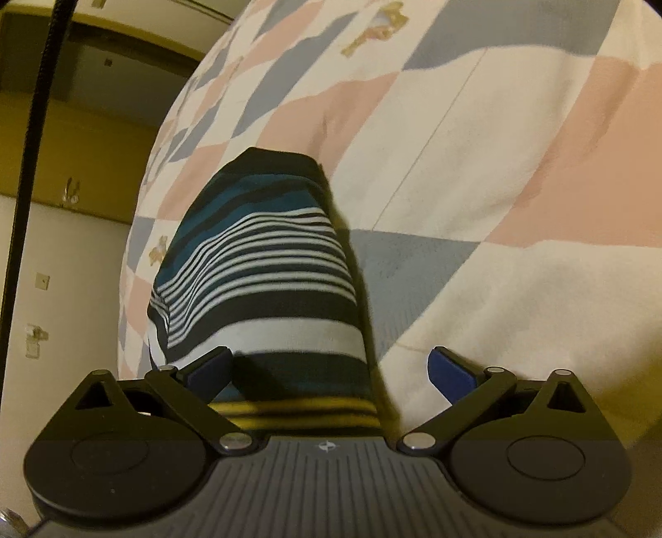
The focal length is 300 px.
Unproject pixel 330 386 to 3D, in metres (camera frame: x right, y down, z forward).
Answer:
(0.001, 0.050, 0.140)

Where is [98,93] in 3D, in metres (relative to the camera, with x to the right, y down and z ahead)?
(-2.374, -1.922, 2.054)

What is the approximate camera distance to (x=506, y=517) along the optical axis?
33 mm

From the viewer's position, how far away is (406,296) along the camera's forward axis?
0.149 m

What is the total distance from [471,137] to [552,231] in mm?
65

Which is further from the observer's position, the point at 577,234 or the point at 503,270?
the point at 503,270

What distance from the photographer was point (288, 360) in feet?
0.477

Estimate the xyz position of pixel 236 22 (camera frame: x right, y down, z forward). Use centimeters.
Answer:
(-24.9, -69.2, 58.6)

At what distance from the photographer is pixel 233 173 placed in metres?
0.222

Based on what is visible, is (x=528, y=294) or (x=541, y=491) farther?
(x=528, y=294)

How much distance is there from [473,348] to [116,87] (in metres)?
3.629

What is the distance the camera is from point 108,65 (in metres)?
1.891

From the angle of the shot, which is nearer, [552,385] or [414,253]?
[552,385]

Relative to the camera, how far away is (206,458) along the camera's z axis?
49 millimetres

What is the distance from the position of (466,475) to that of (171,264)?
281 millimetres

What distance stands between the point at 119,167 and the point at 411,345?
2.212 meters

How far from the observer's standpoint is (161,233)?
0.496 meters

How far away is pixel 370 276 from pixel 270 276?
56 millimetres

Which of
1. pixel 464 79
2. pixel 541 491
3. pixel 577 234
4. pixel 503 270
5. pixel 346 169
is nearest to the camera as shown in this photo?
pixel 541 491

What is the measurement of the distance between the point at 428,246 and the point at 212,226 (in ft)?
0.516

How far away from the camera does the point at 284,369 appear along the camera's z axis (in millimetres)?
143

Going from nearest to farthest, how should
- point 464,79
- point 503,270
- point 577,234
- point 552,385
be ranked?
1. point 552,385
2. point 577,234
3. point 503,270
4. point 464,79

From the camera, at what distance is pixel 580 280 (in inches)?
3.45
